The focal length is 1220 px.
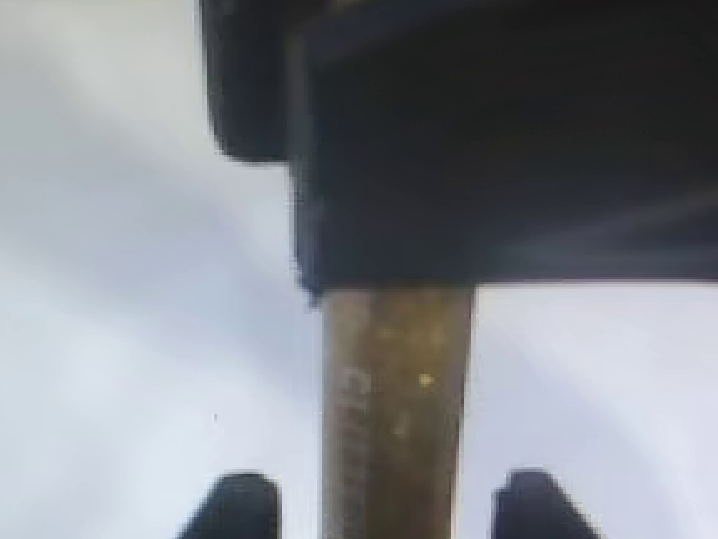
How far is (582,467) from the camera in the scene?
54.9 centimetres

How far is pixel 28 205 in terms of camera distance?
416mm

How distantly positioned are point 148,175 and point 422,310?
364 millimetres

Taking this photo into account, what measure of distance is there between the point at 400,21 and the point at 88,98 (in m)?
0.381

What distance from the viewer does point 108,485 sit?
1.293 feet

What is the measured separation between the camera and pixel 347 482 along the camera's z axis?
0.363ft

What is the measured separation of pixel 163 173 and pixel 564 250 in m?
0.378

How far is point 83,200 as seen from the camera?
1.413ft

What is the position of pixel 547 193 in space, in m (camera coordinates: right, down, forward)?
(0.014, -0.006, 0.091)

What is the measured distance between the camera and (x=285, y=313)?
1.543ft

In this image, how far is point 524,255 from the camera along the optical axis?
9.4 cm

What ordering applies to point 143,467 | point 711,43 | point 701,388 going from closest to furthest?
1. point 711,43
2. point 143,467
3. point 701,388

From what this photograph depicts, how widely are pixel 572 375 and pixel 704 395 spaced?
0.101 metres

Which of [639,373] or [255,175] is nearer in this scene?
[255,175]

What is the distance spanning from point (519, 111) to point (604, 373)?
513mm

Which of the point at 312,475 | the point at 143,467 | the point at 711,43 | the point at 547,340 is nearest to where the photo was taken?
the point at 711,43

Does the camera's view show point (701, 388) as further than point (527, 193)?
Yes

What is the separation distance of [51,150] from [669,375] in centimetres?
33.9

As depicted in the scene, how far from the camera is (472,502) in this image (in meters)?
0.495

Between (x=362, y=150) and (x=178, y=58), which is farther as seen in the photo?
(x=178, y=58)

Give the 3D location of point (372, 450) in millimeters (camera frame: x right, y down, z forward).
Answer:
(1, 16, 108)

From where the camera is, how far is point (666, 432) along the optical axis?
0.600 metres

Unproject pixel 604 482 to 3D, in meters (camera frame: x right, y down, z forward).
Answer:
(0.110, 0.096, 0.555)
